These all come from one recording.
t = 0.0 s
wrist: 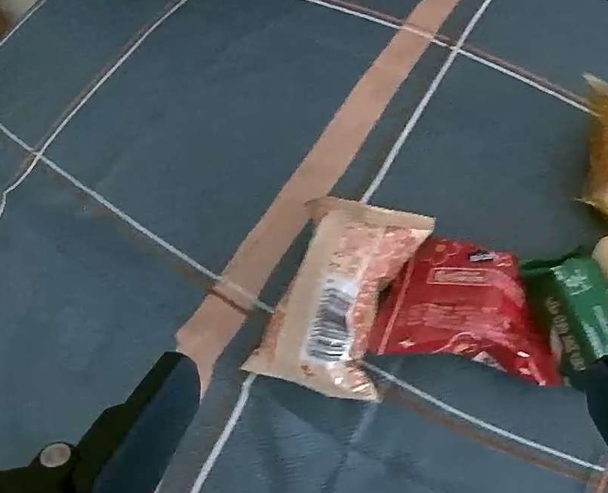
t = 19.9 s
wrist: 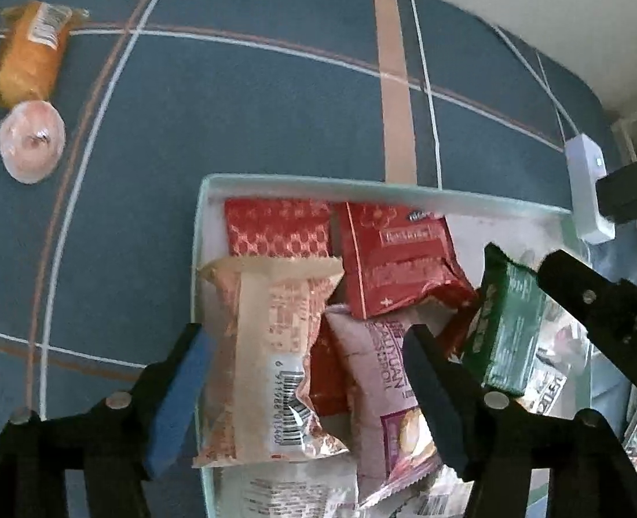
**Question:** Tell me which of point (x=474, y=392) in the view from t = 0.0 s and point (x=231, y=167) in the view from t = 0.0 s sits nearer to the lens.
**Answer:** point (x=474, y=392) in the view from t = 0.0 s

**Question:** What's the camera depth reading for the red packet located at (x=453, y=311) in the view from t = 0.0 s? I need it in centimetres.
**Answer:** 20.4 centimetres

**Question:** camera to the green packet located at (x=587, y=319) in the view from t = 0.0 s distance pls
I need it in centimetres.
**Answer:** 19.2 centimetres

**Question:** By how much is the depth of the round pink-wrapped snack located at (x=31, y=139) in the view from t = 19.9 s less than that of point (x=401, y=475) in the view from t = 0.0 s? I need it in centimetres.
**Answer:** 5.7 centimetres

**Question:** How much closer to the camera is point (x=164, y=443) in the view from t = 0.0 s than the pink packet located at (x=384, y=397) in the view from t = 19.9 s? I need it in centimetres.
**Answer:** 7.2 centimetres

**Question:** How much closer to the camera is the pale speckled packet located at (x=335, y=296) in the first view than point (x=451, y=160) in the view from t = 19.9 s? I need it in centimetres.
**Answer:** 5.6 centimetres

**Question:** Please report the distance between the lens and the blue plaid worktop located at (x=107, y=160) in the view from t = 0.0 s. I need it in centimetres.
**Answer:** 30.3 centimetres

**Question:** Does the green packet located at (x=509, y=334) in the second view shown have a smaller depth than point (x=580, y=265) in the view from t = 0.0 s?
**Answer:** yep

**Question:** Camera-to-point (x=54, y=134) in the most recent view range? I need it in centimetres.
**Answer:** 16.3 centimetres

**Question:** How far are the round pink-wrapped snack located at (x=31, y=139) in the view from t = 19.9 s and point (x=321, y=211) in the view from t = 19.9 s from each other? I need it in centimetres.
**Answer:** 18.2 centimetres

